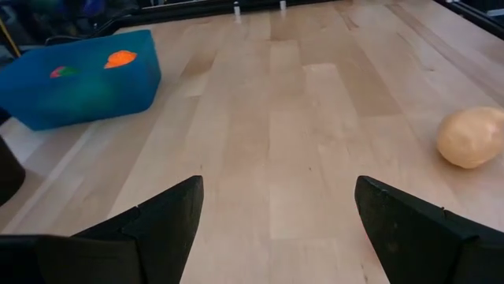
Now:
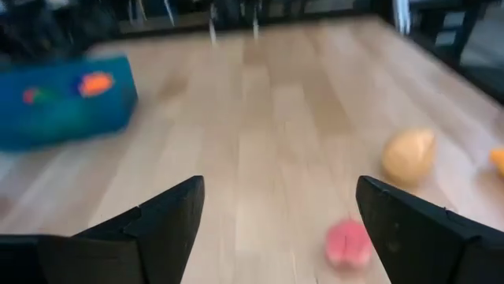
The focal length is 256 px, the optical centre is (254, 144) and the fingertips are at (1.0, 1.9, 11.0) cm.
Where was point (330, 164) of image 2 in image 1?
[373, 147]
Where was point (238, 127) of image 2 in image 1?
[267, 106]
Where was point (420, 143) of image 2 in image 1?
[488, 123]
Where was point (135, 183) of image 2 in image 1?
[160, 164]
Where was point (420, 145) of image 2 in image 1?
[488, 125]
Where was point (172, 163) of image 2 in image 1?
[198, 145]
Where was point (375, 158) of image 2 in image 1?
[427, 141]
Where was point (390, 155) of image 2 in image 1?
[447, 136]
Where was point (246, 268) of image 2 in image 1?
[283, 257]
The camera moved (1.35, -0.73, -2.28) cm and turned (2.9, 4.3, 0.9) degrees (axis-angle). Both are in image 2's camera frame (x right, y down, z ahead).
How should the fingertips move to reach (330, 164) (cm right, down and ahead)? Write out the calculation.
Match in image 1: (373, 147)
Lens distortion: small
Without the rotation = (373, 147) rotated by (-2.9, -4.3, -0.9) degrees = (351, 158)
Parallax in x = 351 − 330 = 21 px
Pixels from centre = 351 − 254 = 97 px
Depth = (focal length × move right − pixels from centre × move ahead) / parallax = (256 × 1.35 − 97 × (-2.28)) / 21 = (345.6 − (-221.16)) / 21 = 566.76 / 21 = 27.0 cm
Right of the camera = (x − centre x) × depth / focal length = (330 − 254) × 27.0 / 256 = 8.0 cm
Down from the camera = (y − centre y) × depth / focal length = (164 − 144) × 27.0 / 256 = 2.1 cm
Offset = (right, down, depth) − fingertips = (8.0, 2.1, 27.0) − (1.0, 1.9, 11.0) = (7.0, 0.2, 16.0) cm
If I closed now, would that point be between the fingertips? no
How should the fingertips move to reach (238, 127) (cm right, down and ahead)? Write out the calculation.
Match in image 1: (267, 106)
Lens distortion: small
Without the rotation = (267, 106) rotated by (-2.9, -4.3, -0.9) degrees = (247, 119)
Parallax in x = 247 − 238 = 9 px, too small to triangulate
Depth ≈ 33.2 cm
Right of the camera = (x − centre x) × depth / focal length = (238 − 254) × 33.2 / 256 = -2.1 cm
Down from the camera = (y − centre y) × depth / focal length = (127 − 144) × 33.2 / 256 = -2.2 cm
Offset = (right, down, depth) − fingertips = (-2.1, -2.2, 33.2) − (1.0, 1.9, 11.0) = (-3.1, -4.1, 22.2) cm
If I closed now, would that point be between the fingertips? no
